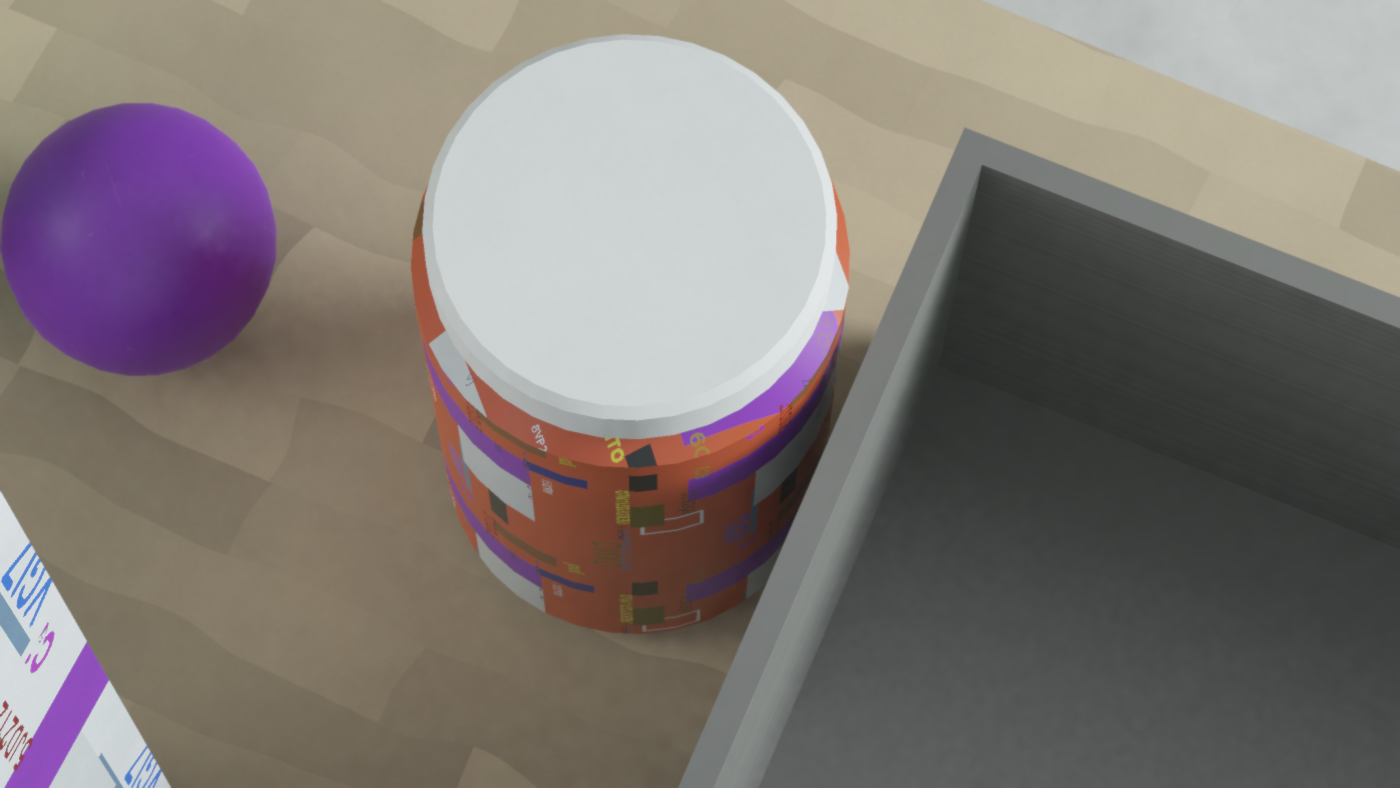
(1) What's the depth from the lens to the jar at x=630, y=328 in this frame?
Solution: Close to 66.8 centimetres.
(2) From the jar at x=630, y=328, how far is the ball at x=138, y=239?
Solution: Close to 14.5 centimetres.
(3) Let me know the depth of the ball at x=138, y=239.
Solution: Close to 76.6 centimetres.
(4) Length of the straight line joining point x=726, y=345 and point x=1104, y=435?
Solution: My estimate is 16.8 centimetres.
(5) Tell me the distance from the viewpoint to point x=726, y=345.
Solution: That's 66.7 centimetres.
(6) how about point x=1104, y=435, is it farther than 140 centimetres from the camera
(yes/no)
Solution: No
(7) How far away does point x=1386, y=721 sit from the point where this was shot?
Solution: About 79.1 centimetres from the camera.
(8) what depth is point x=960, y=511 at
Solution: Roughly 80.5 centimetres from the viewpoint.
